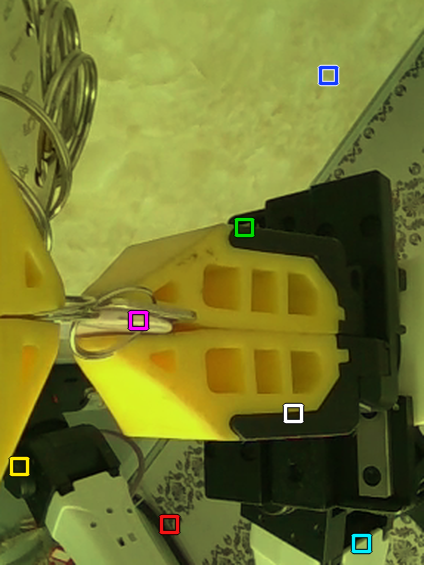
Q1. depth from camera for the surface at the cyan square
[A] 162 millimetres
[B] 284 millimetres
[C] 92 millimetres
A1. B

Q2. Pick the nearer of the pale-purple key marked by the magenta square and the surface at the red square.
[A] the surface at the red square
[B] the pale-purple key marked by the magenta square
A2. B

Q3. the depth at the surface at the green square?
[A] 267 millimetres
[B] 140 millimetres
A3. B

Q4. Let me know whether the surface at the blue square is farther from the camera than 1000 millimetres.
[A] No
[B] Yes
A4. A

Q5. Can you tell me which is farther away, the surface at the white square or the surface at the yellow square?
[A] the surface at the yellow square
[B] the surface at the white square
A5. A

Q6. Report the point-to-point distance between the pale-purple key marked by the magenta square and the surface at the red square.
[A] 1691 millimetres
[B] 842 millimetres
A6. B

